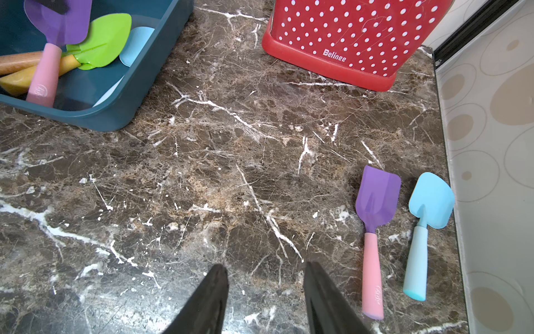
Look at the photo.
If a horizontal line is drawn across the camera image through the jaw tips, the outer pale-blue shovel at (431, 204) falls above it.
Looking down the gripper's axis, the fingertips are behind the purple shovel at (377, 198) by 19.0 centimetres.
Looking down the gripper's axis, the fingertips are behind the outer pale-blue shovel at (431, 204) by 19.7 centimetres.
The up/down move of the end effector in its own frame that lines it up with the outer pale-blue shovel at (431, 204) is 10.9 centimetres down.
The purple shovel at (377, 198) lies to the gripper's right.
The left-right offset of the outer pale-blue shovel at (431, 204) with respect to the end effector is 27.9 centimetres right.
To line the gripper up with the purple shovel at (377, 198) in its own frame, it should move 17.9 centimetres right and 9.3 centimetres down.
